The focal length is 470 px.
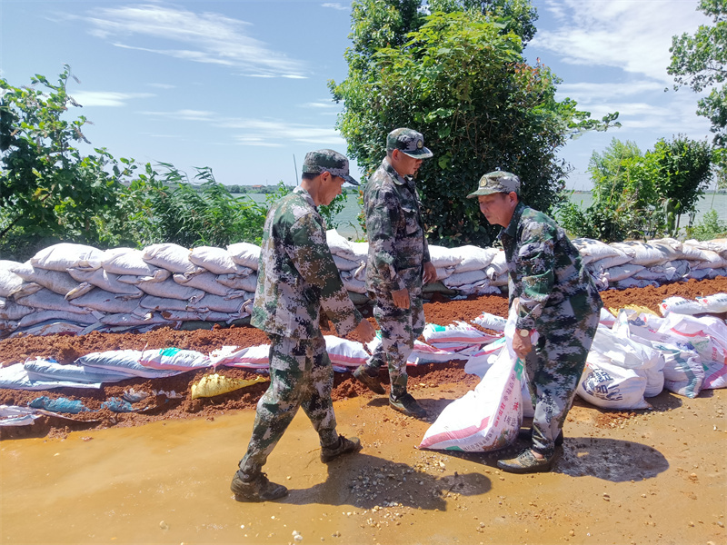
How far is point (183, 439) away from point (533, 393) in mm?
2097

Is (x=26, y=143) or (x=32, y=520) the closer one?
(x=32, y=520)

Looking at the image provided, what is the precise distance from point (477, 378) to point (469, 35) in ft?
11.9

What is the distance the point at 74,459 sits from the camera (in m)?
2.65

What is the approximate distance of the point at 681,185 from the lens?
1031cm

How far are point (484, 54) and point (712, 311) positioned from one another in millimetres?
3442

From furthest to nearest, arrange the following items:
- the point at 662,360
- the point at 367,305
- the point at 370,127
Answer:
1. the point at 370,127
2. the point at 367,305
3. the point at 662,360

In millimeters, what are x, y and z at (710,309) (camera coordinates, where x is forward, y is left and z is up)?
(4188, -3115, -331)

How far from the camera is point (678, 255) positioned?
19.0ft

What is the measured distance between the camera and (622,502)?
217 cm

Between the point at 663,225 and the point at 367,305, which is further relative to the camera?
the point at 663,225

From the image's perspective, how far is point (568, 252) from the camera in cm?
237

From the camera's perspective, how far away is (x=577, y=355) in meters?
2.40

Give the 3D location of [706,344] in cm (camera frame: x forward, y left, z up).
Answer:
(347, -255, -54)

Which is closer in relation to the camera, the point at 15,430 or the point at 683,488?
the point at 683,488

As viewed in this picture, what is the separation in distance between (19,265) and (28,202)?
4.65 feet

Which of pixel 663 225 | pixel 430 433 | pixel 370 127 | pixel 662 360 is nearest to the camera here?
pixel 430 433

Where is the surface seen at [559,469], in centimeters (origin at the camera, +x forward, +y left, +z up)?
(245, -103, -103)

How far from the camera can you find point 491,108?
5.50 metres

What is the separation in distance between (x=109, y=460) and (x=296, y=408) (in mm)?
1207

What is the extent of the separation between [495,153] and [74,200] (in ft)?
15.8

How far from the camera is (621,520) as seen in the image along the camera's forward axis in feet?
6.73

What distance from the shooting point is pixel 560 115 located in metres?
5.99
